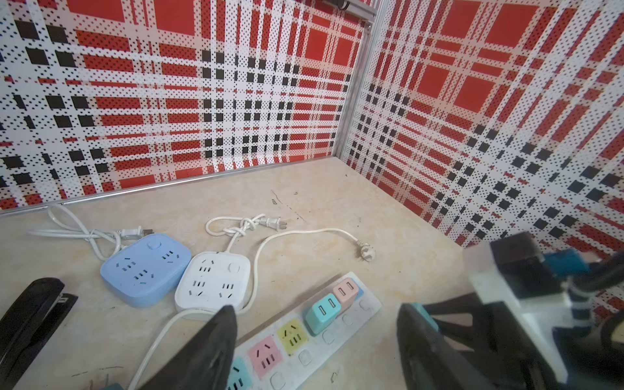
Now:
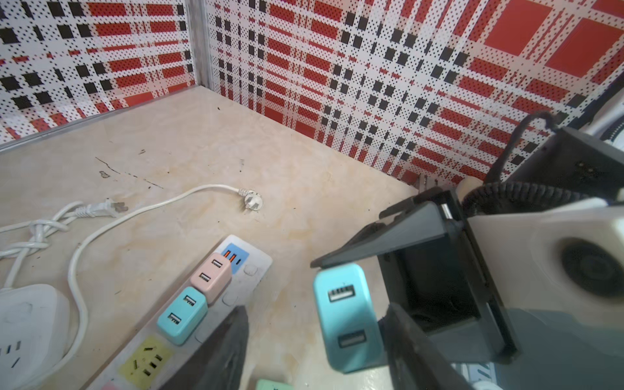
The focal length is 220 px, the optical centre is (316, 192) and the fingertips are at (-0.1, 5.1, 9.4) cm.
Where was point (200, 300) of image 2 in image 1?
[337, 306]
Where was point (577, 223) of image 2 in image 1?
out of view
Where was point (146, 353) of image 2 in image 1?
[291, 329]
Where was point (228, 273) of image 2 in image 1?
[353, 298]
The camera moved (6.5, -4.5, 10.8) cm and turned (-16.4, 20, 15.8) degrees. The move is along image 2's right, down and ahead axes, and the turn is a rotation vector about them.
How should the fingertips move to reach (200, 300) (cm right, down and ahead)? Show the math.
In image 1: (337, 306)
Lens distortion: small
Corrected for the turn = (337, 306) rotated by (16.4, -20, -15.8) degrees = (281, 237)
Parallax in x = 281 − 200 = 81 px
Pixels from centre = 281 − 316 = -35 px
Depth = (focal length × move right − pixels from centre × move ahead) / parallax = (220 × 6.5 − (-35) × 10.8) / 81 = (1430 − (-378)) / 81 = 1808 / 81 = 22.3 cm
Right of the camera ≈ -11.9 cm
Down from the camera ≈ 10.3 cm
From the fingertips = (right, down, depth) − fingertips = (-11.9, 10.3, 22.3) − (-0.1, 5.1, 9.4) = (-11.8, 5.2, 12.9) cm
Would the fingertips close on that exact spot? no
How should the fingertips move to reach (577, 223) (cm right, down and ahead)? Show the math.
In image 1: out of view, so can't triangulate
Estimated depth ≈ 8.3 cm
Right of the camera = (x − centre x) × depth / focal length = (577 − 316) × 8.3 / 220 = 9.8 cm
Down from the camera = (y − centre y) × depth / focal length = (223 − 192) × 8.3 / 220 = 1.2 cm
From the fingertips = (right, down, depth) − fingertips = (9.8, 1.2, 8.3) − (-0.1, 5.1, 9.4) = (9.9, -3.9, -1.1) cm
Would the fingertips close on that exact spot? no
